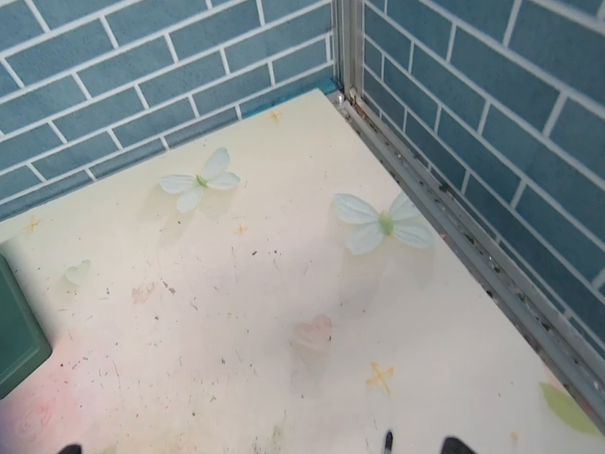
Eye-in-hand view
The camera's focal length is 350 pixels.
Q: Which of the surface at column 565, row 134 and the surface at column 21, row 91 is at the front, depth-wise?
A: the surface at column 565, row 134
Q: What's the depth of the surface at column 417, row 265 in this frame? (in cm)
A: around 36.6 centimeters
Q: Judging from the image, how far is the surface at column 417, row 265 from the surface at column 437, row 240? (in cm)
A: around 3.5 centimeters
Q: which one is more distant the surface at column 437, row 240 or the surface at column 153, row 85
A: the surface at column 153, row 85
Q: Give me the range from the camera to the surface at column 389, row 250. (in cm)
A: around 38.1 centimeters
